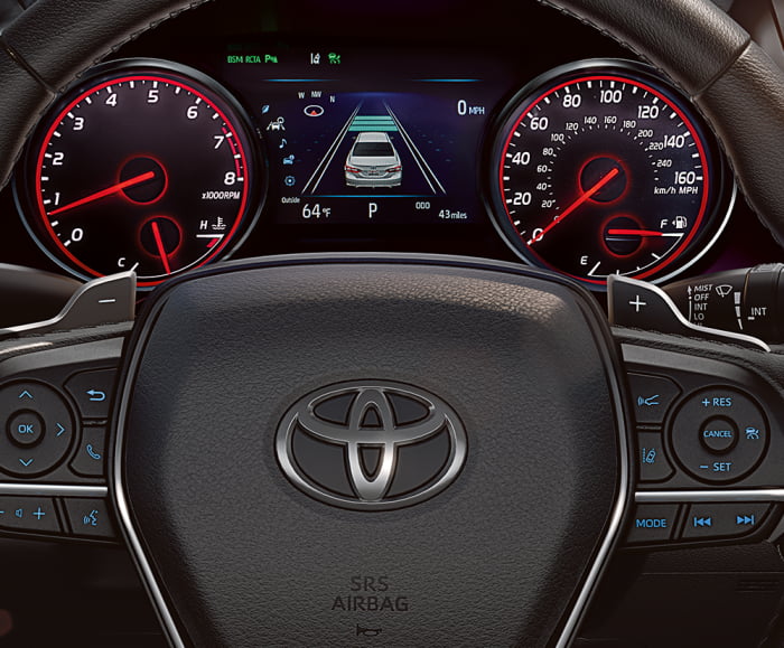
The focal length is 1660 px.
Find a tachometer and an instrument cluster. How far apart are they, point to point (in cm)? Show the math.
Tachometer: at (140, 172), depth ≈ 73.6 cm
Instrument cluster: at (372, 161), depth ≈ 74.5 cm
Offset across the image ≈ 10.3 cm
Depth offset = 74.5 - 73.6 = 0.9 cm
Straight-line distance = sqrt(offset across the image^2 + depth offset^2) = sqrt(10.3^2 + 0.9^2) = 10.3 cm
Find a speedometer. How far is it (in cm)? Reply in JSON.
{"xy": [606, 175], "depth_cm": 74.5}
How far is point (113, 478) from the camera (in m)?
0.392
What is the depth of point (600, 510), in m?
0.390
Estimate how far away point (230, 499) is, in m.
0.386
